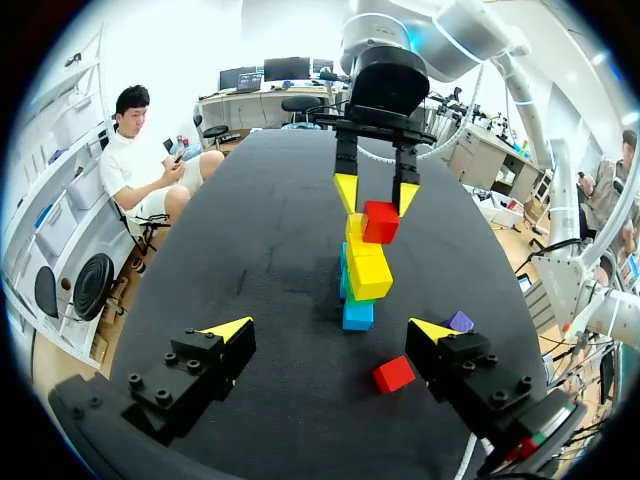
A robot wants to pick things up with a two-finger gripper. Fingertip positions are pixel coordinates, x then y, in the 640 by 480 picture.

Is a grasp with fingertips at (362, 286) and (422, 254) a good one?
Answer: No

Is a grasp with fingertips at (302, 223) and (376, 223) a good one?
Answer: No

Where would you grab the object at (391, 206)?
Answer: [[332, 233], [411, 252]]

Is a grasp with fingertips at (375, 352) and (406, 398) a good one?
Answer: Yes

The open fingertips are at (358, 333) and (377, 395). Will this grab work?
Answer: No

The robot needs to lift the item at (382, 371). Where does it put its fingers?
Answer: [[381, 345], [398, 406]]

